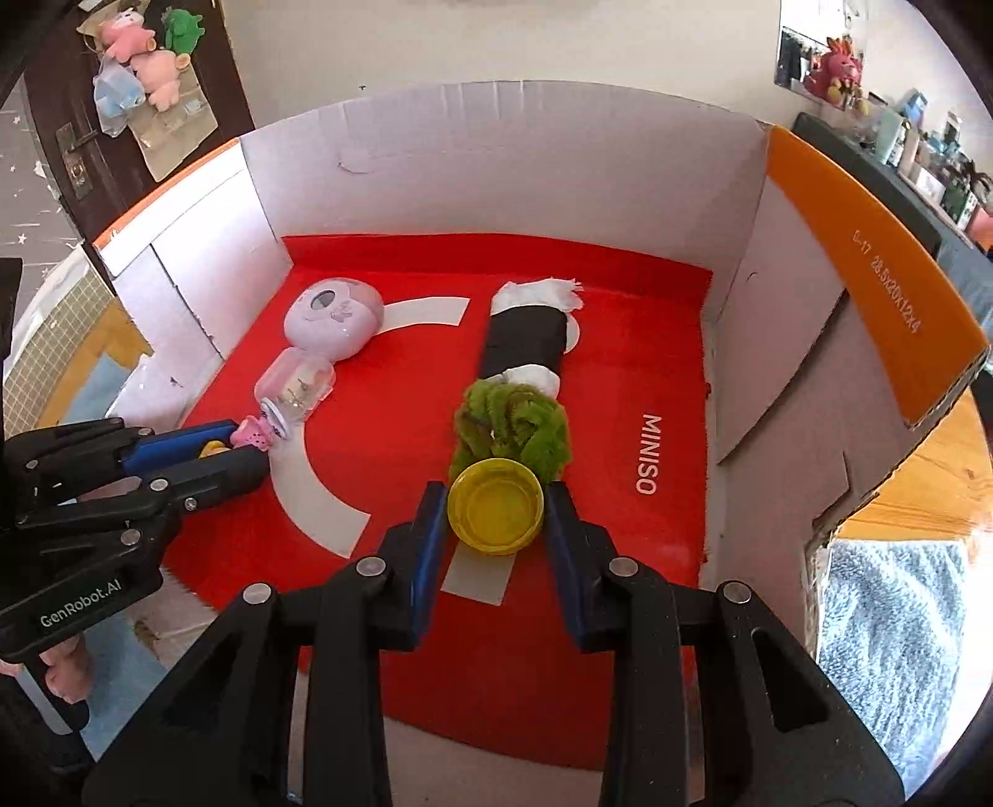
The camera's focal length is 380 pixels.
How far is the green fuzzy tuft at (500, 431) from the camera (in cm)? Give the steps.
Physical span ≈ 3.8 cm
Edge pixels: (454, 428), (568, 436)
Span in the image = √((568 - 454)² + (436 - 428)²) = 114 px
Distance from the camera = focal length · physical span / span in the image = 380 · 3.8 / 114 = 12.7 cm
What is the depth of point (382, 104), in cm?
13.8
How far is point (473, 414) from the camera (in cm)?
12.8
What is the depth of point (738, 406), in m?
0.126
